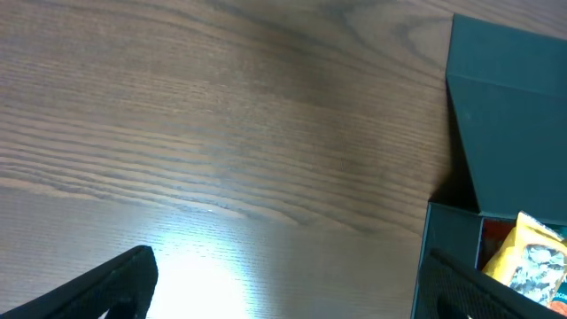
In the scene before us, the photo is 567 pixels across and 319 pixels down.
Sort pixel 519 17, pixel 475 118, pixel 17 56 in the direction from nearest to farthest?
pixel 17 56 → pixel 475 118 → pixel 519 17

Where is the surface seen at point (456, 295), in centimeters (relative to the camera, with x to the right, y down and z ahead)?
(4.4, 3.5, 7.4)

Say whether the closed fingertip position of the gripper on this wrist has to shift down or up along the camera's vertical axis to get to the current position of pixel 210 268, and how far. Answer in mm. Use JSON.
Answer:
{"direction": "down", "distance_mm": 90}

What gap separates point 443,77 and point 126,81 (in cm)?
37.7

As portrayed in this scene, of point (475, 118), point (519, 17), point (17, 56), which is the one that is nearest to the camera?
point (17, 56)

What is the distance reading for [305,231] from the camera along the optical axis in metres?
0.342

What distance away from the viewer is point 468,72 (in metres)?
0.370

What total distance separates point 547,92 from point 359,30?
11.01 inches

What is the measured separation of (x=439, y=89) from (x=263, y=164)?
244 millimetres

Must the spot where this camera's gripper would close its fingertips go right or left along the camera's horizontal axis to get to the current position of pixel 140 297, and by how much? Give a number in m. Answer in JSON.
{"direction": "left", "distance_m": 0.044}

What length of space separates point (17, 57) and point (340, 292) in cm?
43.6

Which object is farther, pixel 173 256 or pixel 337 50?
pixel 337 50

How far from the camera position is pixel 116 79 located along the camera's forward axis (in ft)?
0.996

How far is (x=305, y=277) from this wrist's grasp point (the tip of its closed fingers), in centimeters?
27.2

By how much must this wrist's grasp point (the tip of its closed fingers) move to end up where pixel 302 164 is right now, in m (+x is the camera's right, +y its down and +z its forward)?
(0.021, -0.029, 0.244)

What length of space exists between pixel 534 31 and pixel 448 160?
21.5cm

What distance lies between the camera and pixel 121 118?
30.6 cm

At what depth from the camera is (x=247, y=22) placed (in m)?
0.323

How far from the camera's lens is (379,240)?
35.8 cm

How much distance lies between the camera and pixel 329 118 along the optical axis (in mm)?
342

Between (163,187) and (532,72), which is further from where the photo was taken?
(532,72)

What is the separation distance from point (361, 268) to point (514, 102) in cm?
29.3

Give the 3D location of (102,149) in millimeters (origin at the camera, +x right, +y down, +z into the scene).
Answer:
(-195, -12, 304)

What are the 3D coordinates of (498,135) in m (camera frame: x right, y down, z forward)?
(0.252, -0.030, 0.338)

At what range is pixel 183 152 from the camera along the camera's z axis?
1.040ft

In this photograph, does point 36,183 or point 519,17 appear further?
point 519,17

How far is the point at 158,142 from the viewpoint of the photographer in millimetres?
313
